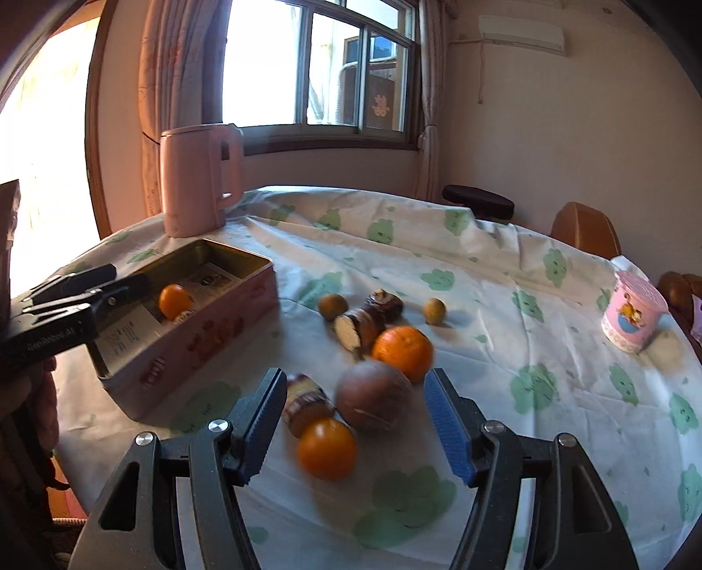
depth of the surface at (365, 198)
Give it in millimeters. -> 442 mm
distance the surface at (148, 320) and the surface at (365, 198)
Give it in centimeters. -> 37.9 cm
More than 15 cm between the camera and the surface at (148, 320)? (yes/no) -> yes
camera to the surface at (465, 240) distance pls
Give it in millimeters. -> 373 mm
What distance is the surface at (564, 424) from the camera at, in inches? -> 6.0 in
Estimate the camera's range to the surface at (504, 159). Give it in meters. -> 1.845 m
